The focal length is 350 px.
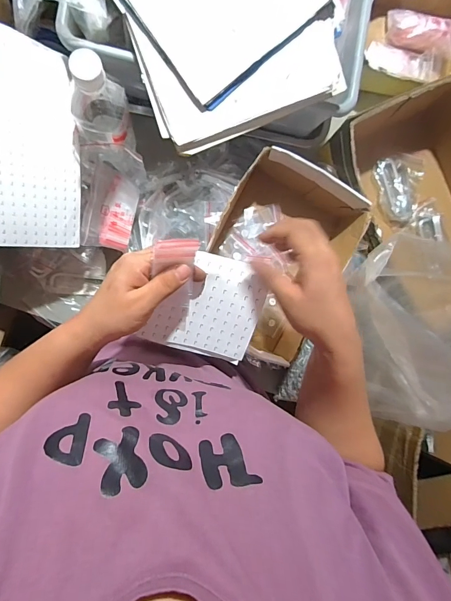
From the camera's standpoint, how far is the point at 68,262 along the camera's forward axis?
53.3cm

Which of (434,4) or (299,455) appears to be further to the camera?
(434,4)

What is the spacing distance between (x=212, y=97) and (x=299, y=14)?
0.135m

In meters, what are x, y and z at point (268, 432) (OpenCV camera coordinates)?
(0.035, 0.111, 0.288)

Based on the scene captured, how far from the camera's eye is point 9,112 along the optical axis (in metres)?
0.395

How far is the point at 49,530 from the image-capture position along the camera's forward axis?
0.637ft

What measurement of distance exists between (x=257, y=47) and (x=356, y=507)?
0.487 meters

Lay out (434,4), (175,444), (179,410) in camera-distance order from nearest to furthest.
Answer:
(175,444) → (179,410) → (434,4)

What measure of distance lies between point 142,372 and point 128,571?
16.6 cm

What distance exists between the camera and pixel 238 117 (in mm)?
430

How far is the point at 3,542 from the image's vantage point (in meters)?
0.179

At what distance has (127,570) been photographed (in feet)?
0.622

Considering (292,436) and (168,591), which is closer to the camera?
(168,591)

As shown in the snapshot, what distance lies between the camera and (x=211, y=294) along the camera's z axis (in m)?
0.368

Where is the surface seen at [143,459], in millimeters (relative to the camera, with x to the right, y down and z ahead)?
(-59, 113, 240)

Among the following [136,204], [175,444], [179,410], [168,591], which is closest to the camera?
[168,591]

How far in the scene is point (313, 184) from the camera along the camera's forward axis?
46.7 centimetres

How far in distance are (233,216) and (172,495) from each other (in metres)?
0.355

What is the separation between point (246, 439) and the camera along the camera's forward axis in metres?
0.281

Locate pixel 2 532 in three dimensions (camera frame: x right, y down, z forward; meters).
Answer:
(-0.124, 0.129, 0.183)

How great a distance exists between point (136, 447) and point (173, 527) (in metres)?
0.058

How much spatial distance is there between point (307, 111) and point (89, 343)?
433mm

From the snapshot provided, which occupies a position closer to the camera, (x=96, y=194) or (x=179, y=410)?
(x=179, y=410)
